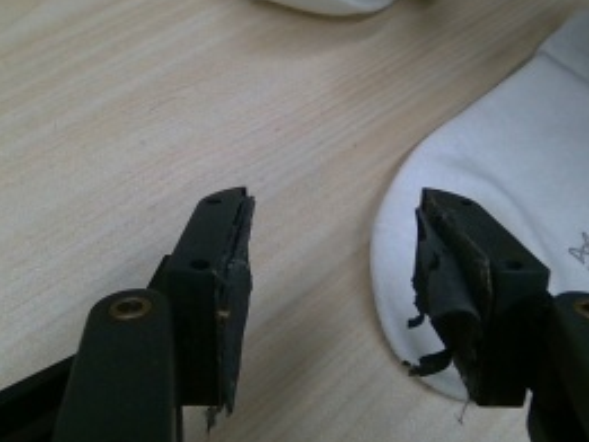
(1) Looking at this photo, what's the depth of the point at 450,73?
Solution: 18.2 centimetres
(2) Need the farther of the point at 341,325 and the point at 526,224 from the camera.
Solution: the point at 526,224
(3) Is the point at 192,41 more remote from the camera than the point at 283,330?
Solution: yes
